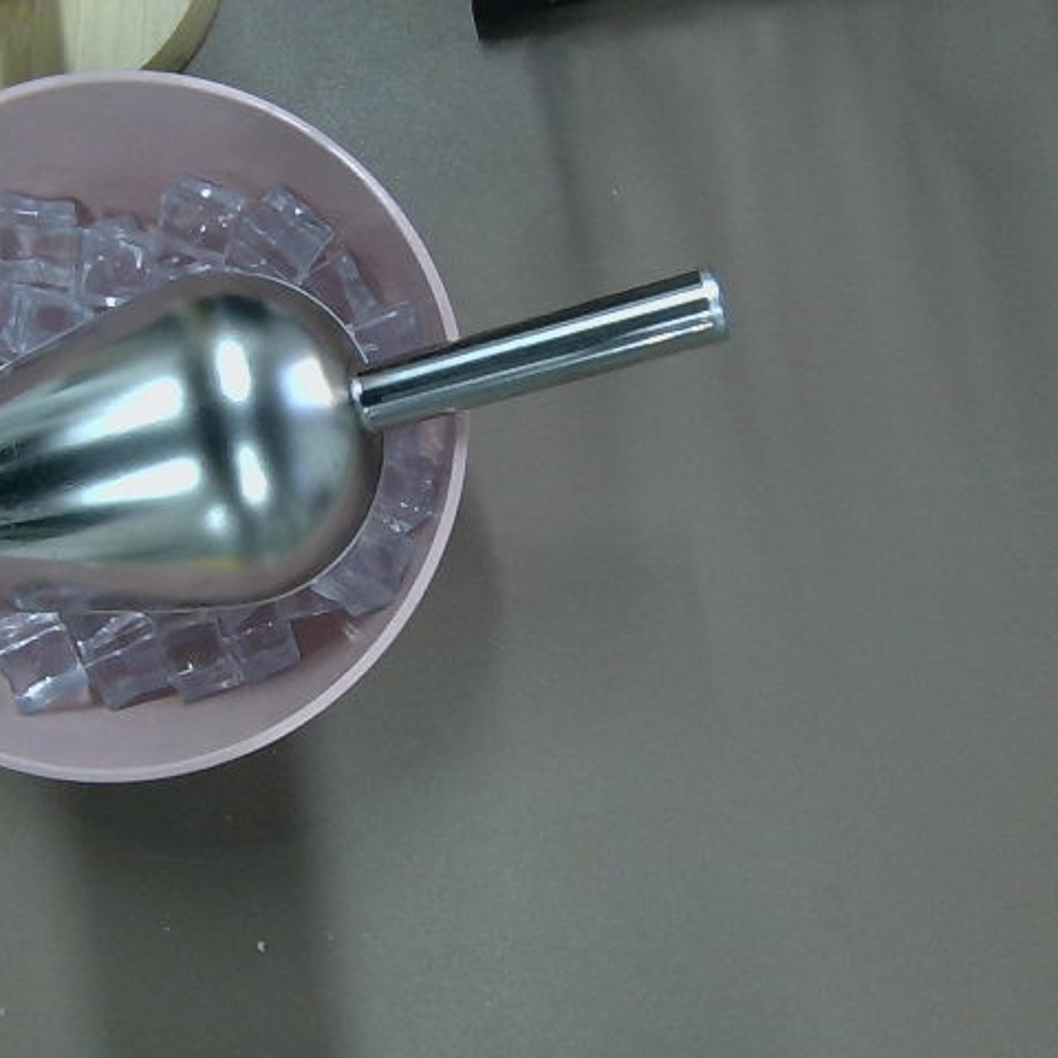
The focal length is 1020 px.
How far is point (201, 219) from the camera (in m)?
0.33
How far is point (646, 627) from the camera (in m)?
0.37
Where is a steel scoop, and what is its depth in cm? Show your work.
Pixel: (133, 452)
Opposite edges: (292, 289), (301, 587)
Size in pixels = sqrt((301 - 292)^2 + (587 - 289)^2) = 298 px
Actual size ≈ 8.2 cm
Depth = focal length * actual size / size in pixels = 1020 * 8.2 / 298 = 28.1 cm
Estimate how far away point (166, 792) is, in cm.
37.5
